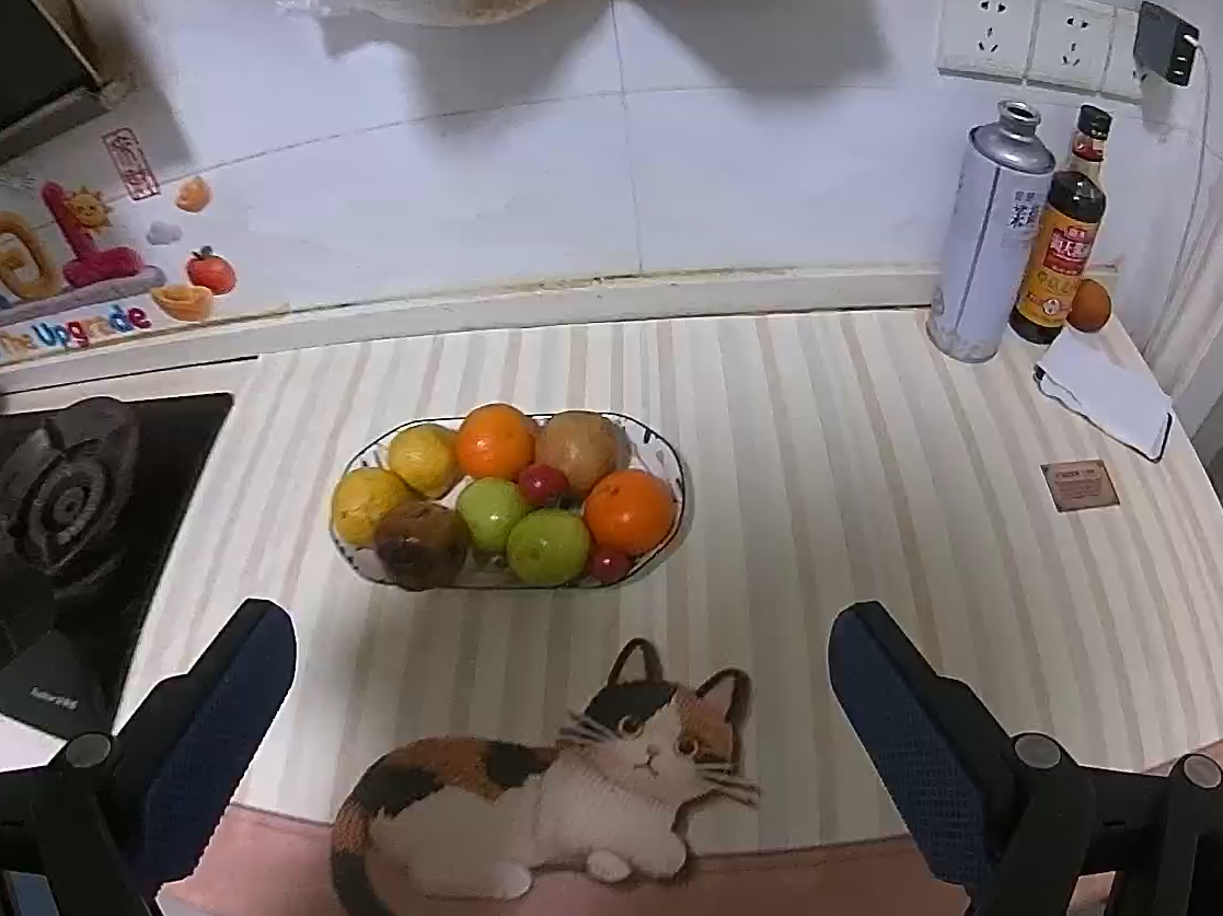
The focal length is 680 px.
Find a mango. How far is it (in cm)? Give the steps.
Position in the image: (579, 448)
Opposite edges: (548, 422), (611, 472)
Size in the image = √((611 − 548)² + (472 − 422)²) = 80 px
Real size ≈ 5.8 cm
Distance = focal length × real size / size in the image = 680 × 5.8 / 80 = 49.3 cm
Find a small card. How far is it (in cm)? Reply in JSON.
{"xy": [1077, 486], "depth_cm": 45.4}
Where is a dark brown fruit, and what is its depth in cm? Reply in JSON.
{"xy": [423, 538], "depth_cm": 43.4}
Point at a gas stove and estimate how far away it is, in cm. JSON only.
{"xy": [61, 495], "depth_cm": 58.9}
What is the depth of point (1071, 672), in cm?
35.9
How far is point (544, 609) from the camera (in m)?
0.472
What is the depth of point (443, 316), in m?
0.669
